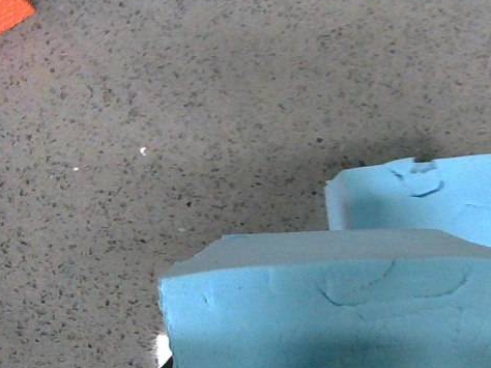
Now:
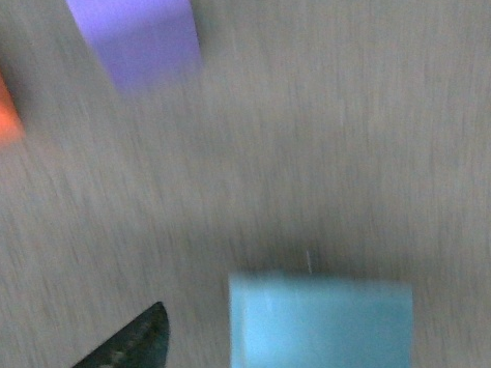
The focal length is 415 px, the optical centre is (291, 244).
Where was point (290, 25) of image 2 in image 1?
out of view
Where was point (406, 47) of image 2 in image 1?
out of view
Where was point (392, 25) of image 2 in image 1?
out of view
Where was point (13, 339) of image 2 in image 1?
[66, 259]
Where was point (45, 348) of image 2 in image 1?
[103, 266]
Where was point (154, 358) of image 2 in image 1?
on the gripper
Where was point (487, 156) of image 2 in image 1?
out of view
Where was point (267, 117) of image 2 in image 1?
out of view
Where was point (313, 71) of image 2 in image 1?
out of view
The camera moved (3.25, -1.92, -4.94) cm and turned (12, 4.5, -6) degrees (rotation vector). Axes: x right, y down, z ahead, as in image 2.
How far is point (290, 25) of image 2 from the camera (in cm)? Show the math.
Same point in image 1: out of view, so can't triangulate
Depth ≈ 30.5 cm
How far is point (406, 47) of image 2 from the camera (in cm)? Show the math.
Same point in image 1: out of view, so can't triangulate
Depth ≈ 31.8 cm
